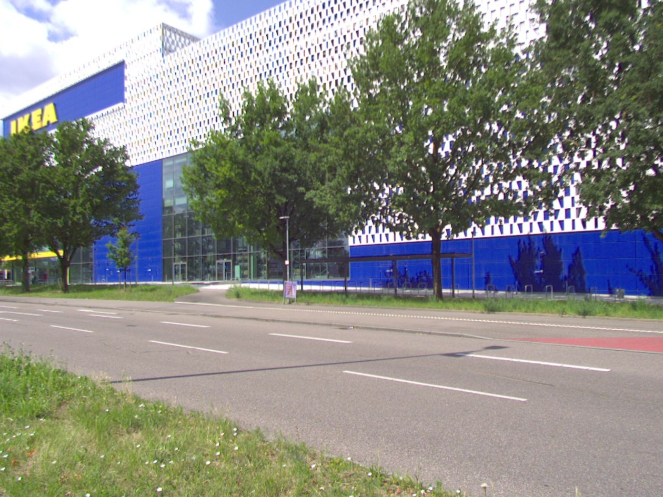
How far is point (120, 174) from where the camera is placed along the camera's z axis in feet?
151

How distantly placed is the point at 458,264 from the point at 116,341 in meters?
32.1

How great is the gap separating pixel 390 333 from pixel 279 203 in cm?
1604

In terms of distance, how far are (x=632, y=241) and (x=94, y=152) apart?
142ft

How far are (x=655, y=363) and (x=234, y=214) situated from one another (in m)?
27.0

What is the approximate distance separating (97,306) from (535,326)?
84.1 ft

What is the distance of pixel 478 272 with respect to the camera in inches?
1571

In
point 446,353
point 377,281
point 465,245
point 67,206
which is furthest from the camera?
point 67,206

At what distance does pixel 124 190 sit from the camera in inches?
1861

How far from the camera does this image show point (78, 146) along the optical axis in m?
44.9

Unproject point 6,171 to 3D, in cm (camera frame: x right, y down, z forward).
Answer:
(-2682, -614, 4376)

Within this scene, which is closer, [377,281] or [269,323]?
[269,323]

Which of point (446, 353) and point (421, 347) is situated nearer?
point (446, 353)

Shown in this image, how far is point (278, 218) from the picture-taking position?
34830mm

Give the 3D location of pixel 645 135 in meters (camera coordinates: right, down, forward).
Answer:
(10.40, -3.63, 17.33)

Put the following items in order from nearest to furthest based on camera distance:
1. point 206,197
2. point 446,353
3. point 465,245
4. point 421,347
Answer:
point 446,353
point 421,347
point 206,197
point 465,245

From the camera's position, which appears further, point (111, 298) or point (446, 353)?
point (111, 298)

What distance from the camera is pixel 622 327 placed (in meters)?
15.6

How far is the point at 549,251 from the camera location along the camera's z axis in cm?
3670

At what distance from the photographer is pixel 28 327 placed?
53.3 feet

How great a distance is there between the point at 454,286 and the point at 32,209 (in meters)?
35.2

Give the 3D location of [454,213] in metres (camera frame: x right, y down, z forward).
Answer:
(6.13, -1.68, 26.11)

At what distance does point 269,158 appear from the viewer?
31.1 m
